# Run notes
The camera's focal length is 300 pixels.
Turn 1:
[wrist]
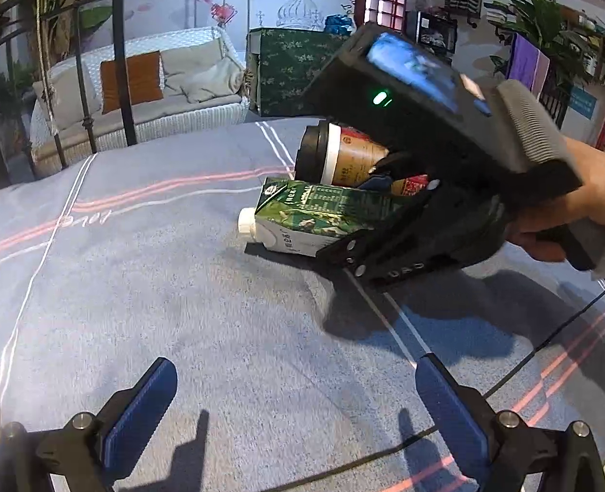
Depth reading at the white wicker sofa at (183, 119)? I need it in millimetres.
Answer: 1165 mm.
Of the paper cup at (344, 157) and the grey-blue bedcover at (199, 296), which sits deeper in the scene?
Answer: The paper cup.
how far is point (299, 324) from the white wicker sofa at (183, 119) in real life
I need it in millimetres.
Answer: 1272 mm.
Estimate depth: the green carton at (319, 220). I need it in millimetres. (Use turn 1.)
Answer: 208 mm.
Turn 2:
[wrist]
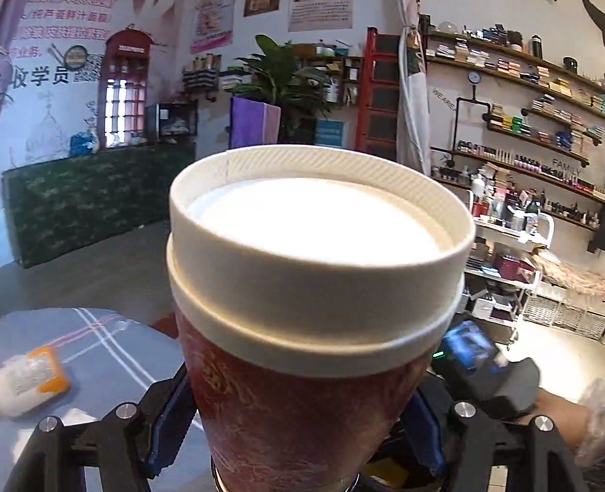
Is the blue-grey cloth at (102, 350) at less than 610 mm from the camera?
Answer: Yes.
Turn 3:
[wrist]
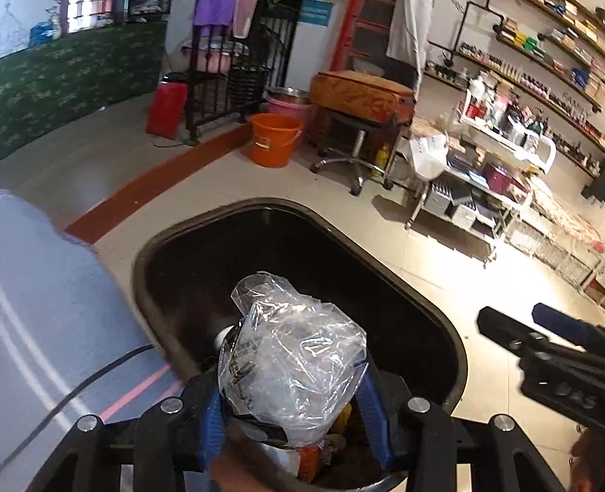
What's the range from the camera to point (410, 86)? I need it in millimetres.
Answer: 1470 mm.
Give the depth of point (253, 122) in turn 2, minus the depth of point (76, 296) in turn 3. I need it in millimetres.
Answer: 1382 mm.
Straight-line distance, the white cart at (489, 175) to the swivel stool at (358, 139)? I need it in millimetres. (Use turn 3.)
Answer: 765 mm.
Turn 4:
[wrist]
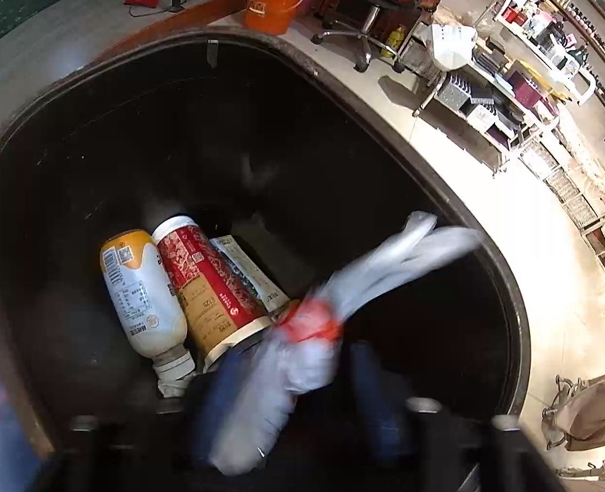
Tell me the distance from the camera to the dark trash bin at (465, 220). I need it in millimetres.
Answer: 128 mm.
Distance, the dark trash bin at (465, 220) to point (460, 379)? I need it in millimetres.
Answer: 86 mm.
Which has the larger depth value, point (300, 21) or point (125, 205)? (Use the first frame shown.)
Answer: Point (300, 21).
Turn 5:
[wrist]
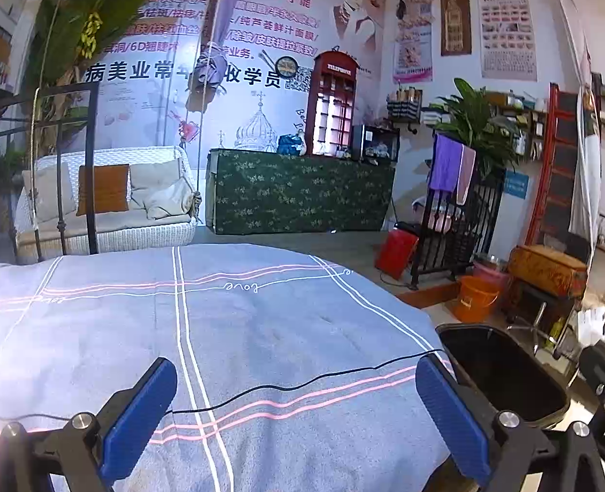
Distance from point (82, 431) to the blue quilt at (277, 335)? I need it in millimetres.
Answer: 343 mm.
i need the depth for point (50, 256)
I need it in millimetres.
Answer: 1135 mm.
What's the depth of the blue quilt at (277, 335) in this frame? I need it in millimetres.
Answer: 384 mm.
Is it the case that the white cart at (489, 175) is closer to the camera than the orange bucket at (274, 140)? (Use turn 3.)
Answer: Yes.
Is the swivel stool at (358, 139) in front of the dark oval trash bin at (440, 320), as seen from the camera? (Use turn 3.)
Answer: No.
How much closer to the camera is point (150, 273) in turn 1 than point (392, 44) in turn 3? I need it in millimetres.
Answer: 1229 mm.
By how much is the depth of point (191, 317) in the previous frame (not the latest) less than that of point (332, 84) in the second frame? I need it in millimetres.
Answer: 1776 mm.
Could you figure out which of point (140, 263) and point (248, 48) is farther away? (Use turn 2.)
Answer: Point (248, 48).
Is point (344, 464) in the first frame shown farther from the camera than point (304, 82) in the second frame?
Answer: No.
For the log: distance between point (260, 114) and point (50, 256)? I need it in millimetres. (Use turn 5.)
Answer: 2266 mm.
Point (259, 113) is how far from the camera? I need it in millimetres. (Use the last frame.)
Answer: 2724 mm.
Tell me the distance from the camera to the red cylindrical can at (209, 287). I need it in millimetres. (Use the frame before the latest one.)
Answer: 258 mm.
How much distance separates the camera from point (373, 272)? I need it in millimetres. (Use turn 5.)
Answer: 2028 mm.
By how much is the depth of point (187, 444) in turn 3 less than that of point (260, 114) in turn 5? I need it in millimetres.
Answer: 2679 mm.
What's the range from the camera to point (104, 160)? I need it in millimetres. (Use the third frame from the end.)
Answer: 1234 mm.
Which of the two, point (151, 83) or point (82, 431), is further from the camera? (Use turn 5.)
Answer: Point (151, 83).
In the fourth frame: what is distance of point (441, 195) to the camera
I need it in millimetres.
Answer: 132 mm.
